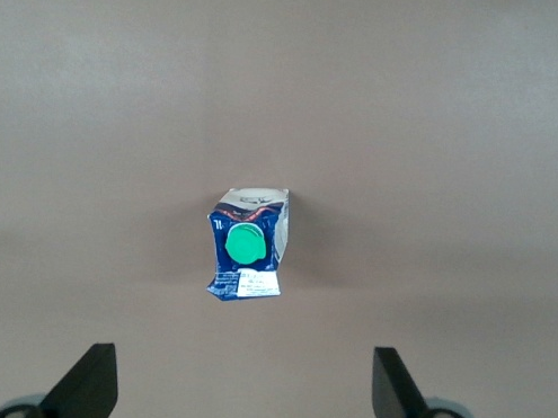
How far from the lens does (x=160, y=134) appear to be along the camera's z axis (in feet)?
1.79

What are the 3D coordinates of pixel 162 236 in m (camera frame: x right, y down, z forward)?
(-0.151, 0.035, 0.569)

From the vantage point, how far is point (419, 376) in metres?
0.59

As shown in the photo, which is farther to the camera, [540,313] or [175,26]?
[540,313]

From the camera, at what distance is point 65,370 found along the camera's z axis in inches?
23.80

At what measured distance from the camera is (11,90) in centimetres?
54.4

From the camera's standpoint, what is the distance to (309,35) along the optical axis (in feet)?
1.71

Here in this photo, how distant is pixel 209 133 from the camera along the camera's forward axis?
545mm

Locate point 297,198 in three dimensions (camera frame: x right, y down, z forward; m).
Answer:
(0.023, -0.013, 0.555)

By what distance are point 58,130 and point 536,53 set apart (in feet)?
1.96

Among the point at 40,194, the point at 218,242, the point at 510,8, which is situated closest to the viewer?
the point at 218,242

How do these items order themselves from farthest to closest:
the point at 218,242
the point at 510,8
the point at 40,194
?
the point at 40,194
the point at 510,8
the point at 218,242

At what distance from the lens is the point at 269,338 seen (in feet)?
1.93

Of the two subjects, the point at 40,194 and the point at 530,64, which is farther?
the point at 40,194

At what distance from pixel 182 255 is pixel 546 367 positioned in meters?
0.51

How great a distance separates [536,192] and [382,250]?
8.03 inches

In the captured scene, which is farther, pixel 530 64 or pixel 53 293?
pixel 53 293

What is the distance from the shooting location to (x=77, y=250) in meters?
0.57

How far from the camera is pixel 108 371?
145 millimetres

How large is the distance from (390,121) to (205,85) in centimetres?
23.2

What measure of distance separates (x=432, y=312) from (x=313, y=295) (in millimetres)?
157

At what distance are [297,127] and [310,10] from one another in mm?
140

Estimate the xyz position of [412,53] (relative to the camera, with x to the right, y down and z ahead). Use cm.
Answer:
(16.0, -18.8, 52.1)
